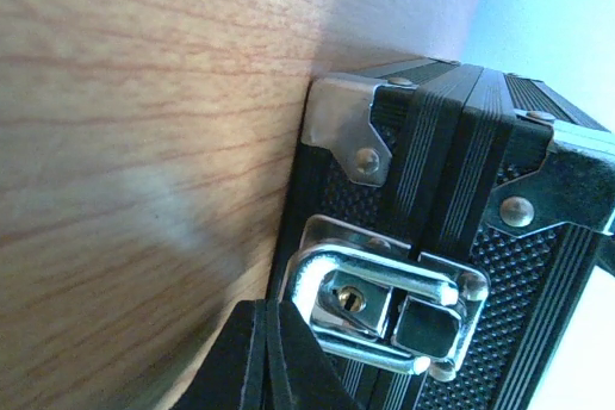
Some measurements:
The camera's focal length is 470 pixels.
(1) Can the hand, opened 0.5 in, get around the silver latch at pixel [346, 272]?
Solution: no
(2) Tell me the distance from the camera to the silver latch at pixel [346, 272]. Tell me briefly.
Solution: Estimated at 3.7 in.
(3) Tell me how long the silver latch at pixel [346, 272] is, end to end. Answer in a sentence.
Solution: It comes to about 1.6 in.
